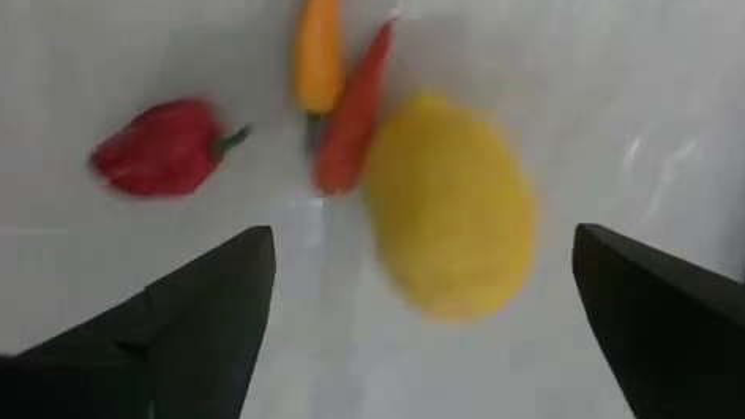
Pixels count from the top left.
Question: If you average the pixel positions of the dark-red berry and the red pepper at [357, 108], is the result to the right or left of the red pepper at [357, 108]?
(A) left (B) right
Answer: (A)

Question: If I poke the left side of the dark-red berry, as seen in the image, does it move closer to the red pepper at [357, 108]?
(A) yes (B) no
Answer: (A)

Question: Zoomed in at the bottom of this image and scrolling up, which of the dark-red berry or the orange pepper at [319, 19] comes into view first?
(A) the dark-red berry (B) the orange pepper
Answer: (A)

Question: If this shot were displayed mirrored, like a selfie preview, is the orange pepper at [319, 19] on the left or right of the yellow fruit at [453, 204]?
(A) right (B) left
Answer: (A)

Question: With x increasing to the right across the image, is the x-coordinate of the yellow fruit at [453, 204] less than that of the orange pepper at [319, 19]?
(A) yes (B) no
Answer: (B)

